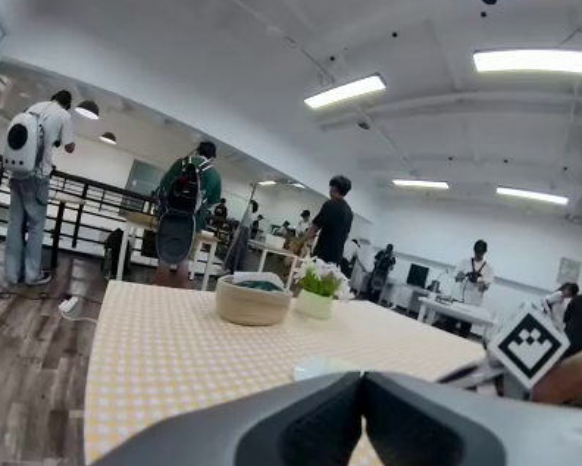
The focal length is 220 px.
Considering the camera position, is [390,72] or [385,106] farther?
[385,106]

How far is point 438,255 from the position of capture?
426.0cm

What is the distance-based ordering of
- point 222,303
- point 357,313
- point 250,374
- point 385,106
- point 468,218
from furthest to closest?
1. point 468,218
2. point 385,106
3. point 357,313
4. point 222,303
5. point 250,374

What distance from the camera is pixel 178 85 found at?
9.529 feet

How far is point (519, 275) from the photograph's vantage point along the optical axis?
288.2cm

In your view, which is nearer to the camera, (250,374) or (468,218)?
(250,374)

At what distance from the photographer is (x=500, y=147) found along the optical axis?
8.086 ft

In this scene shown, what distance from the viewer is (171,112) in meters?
2.952

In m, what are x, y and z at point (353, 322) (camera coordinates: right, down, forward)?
(0.216, 0.326, 0.738)

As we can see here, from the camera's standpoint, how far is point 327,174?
15.362 feet

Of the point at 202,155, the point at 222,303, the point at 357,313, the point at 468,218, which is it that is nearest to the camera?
the point at 222,303

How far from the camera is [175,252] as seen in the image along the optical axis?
5.795ft

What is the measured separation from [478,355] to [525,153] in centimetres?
379.1

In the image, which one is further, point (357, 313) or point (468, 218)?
point (468, 218)

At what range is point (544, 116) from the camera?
1406 mm

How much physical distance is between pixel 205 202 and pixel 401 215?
4684mm

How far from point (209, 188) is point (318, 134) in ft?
9.949

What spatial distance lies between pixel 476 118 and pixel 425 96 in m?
0.831

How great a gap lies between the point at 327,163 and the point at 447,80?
2806 mm

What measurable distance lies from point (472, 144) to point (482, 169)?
2.416 ft

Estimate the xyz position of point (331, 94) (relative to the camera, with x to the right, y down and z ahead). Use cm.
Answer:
(40.4, -169.0, 251.0)

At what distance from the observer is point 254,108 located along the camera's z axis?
3.586 metres

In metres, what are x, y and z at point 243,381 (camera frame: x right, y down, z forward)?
(-0.083, 0.217, 0.299)
